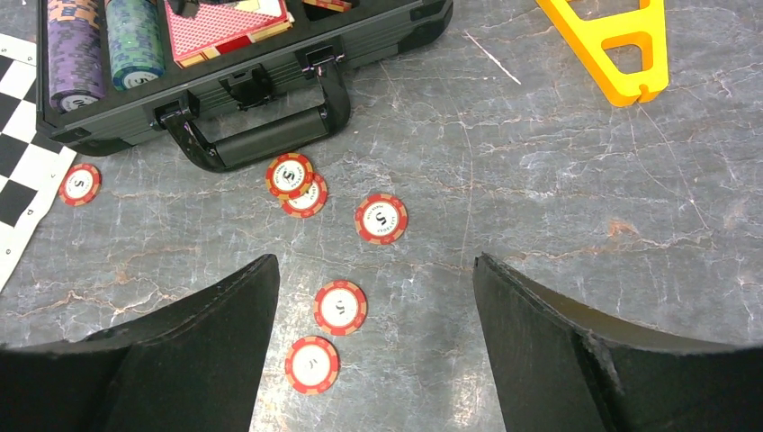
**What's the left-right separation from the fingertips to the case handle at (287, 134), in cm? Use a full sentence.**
Relative to the jaws, the side-to-side position of the case handle at (287, 134) is 7.1 cm to the left.

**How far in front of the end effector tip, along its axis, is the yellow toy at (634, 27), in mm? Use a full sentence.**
Counting only the direction the gripper points, the yellow toy at (634, 27) is ahead of the jaw tips by 217 mm.

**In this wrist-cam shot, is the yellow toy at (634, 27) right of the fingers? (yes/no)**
yes

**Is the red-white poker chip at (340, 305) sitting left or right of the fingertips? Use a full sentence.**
The red-white poker chip at (340, 305) is positioned to the gripper's left.

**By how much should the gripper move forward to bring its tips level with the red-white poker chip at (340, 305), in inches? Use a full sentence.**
The forward offset of the red-white poker chip at (340, 305) from the gripper's fingertips along the tool axis is 1.9 in.

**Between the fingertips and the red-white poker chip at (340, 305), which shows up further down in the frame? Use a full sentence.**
In the frame, the red-white poker chip at (340, 305) appears further down.

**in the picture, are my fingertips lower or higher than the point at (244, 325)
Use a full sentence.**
In the picture, the fingertips appear higher than the point at (244, 325).

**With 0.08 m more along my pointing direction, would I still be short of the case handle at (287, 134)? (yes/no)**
yes

